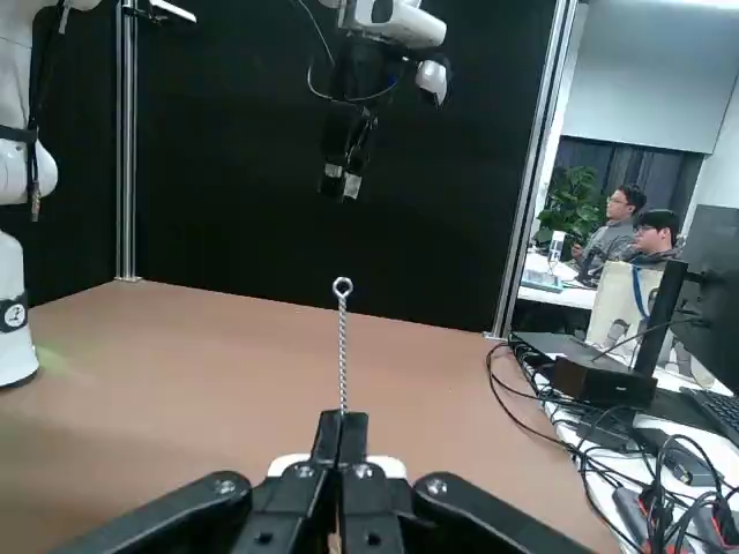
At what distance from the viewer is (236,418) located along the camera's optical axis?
29.13 inches

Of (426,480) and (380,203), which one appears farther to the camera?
(380,203)

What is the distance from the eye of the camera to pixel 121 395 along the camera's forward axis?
29.92 inches

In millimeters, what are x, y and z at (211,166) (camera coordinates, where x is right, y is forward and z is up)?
(-470, 1316, 332)

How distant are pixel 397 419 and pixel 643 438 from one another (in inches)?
18.07

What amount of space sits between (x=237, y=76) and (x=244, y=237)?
1.490ft

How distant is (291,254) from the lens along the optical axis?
1348mm

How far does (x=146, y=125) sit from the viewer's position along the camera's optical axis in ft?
4.294

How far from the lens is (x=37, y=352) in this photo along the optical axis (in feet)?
2.855

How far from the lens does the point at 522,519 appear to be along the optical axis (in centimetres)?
9.1

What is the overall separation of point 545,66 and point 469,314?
0.691 meters

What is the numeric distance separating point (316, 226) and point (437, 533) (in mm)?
1249

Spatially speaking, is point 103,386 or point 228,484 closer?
point 228,484

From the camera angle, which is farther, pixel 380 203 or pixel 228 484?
pixel 380 203

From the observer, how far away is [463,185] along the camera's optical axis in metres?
1.232

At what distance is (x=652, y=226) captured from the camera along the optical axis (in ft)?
8.119

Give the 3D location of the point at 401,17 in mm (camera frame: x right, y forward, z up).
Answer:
(33, 491, 289)
